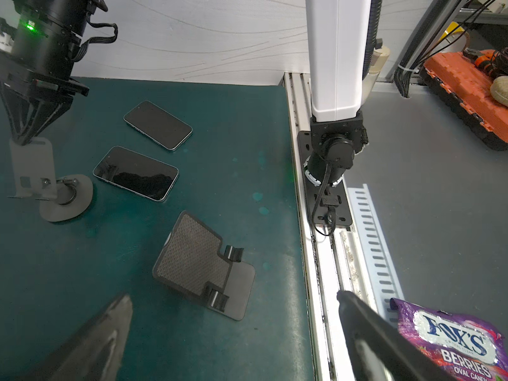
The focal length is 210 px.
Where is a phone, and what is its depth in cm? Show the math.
Position in the image: (135, 172)
Edge pixels: (128, 190), (142, 155)
Size in the image = sqrt((142 - 128)**2 + (190 - 155)**2) = 38 px
Actual size ~ 7.1 cm
Distance from the camera = focal length * actual size / size in the image = 210 * 7.1 / 38 = 39.2 cm
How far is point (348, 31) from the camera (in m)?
0.204
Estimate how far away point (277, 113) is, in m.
0.488
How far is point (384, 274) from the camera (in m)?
0.314
